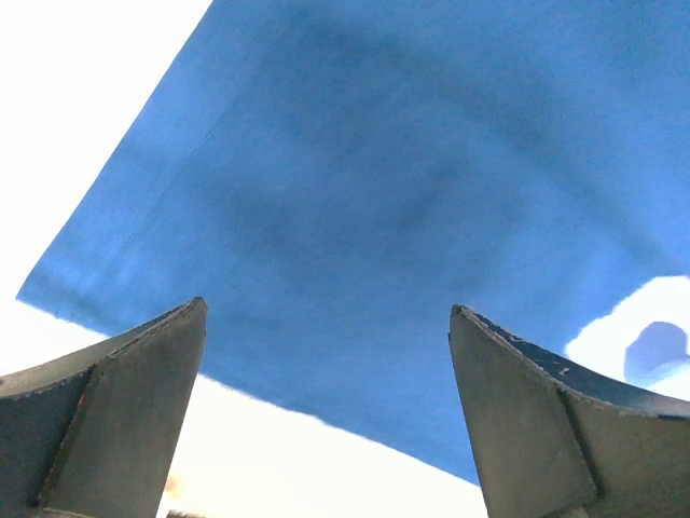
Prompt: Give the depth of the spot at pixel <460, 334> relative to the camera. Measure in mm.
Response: 136

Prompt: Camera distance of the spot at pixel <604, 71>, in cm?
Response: 17.3

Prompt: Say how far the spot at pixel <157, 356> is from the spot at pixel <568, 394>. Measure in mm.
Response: 96

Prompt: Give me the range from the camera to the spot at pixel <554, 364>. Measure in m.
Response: 0.091

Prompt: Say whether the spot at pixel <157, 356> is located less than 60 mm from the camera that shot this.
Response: no

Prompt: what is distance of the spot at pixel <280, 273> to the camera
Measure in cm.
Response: 20.8

